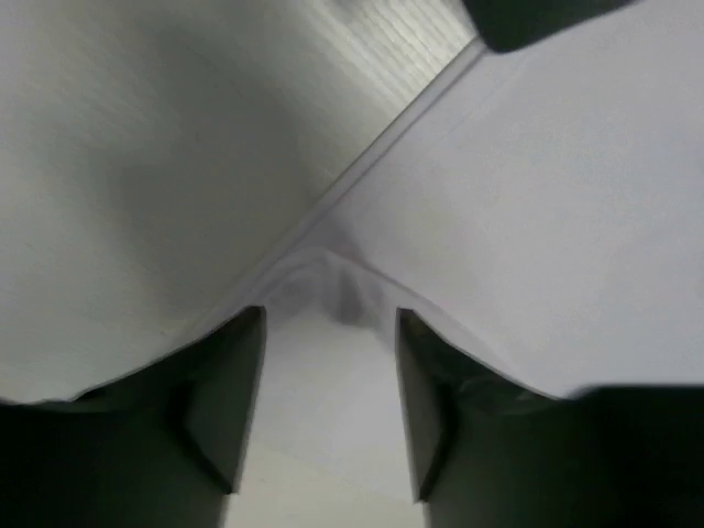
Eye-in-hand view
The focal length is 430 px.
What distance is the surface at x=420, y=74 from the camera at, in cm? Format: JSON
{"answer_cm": 13.9}
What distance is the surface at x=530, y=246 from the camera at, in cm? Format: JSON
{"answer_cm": 18.3}
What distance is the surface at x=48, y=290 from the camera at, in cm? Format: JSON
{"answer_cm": 16.4}
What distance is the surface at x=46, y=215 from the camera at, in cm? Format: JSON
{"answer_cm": 14.7}
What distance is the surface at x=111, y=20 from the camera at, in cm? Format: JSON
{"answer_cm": 12.0}
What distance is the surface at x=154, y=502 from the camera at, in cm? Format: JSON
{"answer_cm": 7.1}
